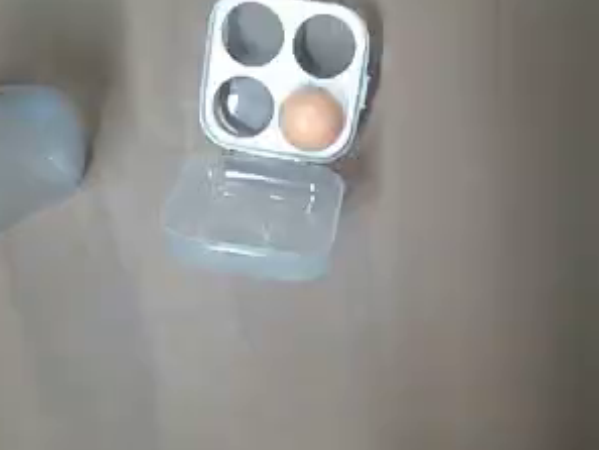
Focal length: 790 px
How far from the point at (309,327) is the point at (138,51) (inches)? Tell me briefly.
Close to 9.1 inches.
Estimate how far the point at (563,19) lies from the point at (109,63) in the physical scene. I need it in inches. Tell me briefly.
It's about 12.2 inches.
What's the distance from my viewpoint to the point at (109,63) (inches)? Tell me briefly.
Its depth is about 21.9 inches.
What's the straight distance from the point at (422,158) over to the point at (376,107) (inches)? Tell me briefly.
Roughly 1.9 inches in a straight line.
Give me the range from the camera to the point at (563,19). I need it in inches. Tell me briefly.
The depth is 20.5 inches.
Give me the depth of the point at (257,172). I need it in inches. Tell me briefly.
21.2 inches from the camera.
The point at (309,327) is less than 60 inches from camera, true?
Yes.
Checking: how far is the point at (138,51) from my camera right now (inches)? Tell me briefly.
Maybe 21.7 inches.
